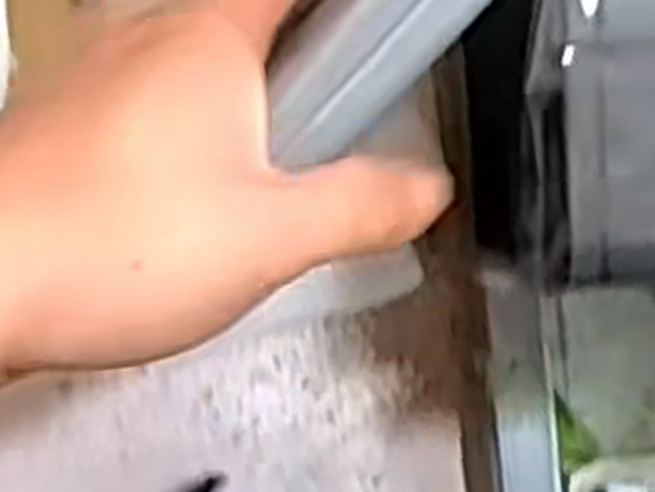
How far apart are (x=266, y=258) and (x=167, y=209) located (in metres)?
0.023

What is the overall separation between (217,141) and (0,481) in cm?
21.2

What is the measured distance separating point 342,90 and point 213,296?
0.163 ft

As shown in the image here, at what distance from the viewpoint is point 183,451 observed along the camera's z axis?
1.454 feet

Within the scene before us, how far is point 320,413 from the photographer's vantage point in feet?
1.461

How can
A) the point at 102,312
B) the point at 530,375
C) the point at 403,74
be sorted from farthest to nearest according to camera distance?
1. the point at 530,375
2. the point at 403,74
3. the point at 102,312

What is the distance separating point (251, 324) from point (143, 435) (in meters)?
0.049

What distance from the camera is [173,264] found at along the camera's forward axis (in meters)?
0.255

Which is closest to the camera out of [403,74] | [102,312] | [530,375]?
[102,312]

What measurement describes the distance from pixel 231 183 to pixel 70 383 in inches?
7.64

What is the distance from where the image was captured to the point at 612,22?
0.292m

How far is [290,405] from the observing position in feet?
1.457

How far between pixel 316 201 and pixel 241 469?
7.63 inches

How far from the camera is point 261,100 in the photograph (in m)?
0.277

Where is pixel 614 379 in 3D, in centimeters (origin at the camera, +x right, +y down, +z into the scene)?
(9.2, 4.3, 45.1)

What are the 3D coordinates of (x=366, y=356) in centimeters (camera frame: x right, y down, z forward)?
(1.2, 3.5, 44.6)

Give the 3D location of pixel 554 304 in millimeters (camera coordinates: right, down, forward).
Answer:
(72, 19, 447)

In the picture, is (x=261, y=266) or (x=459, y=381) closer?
(x=261, y=266)

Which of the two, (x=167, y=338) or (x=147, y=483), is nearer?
(x=167, y=338)

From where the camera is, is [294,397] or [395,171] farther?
[294,397]

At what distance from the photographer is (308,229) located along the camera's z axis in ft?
0.883

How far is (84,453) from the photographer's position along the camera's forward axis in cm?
44.2

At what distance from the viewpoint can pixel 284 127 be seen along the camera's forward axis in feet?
0.913
